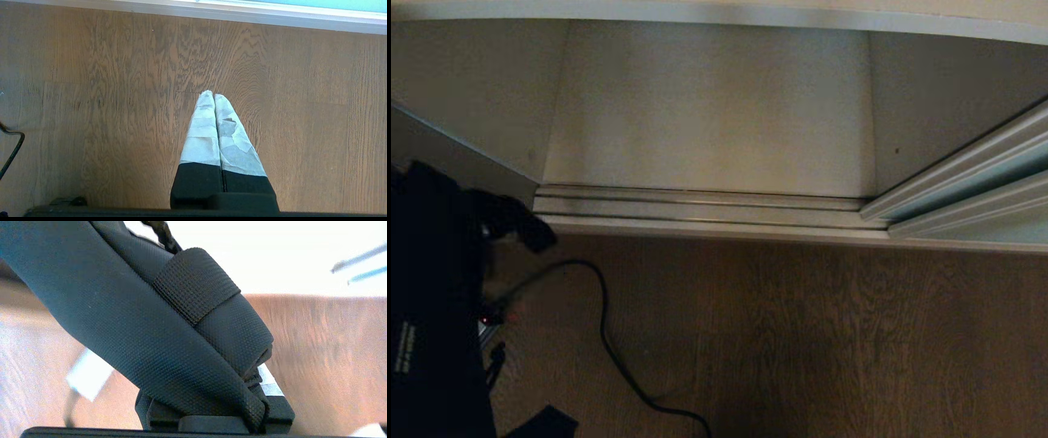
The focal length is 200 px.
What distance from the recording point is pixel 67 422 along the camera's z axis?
762 millimetres

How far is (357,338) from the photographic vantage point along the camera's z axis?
0.852 m

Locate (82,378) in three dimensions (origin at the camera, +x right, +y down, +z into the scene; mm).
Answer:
(-405, 175, 712)

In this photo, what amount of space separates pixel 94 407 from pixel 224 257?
0.770 m

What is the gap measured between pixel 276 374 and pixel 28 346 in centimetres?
100.0

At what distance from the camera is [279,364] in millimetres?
827

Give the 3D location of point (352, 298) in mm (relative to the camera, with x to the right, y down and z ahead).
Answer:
(692, -143, 849)

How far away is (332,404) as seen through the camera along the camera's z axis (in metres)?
0.842

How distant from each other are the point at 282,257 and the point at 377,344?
59.3cm

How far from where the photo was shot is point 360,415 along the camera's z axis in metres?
0.850

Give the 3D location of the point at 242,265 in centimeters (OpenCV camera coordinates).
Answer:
(18.5, -25.0, 74.4)

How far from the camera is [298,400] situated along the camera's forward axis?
0.831m

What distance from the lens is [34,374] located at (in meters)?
0.762

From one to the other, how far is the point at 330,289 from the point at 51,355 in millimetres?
1136

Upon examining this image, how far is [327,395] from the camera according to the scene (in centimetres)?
84.1

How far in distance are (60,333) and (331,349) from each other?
1.124m

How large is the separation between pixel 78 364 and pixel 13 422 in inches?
14.20

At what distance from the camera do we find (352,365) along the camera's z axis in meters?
0.850
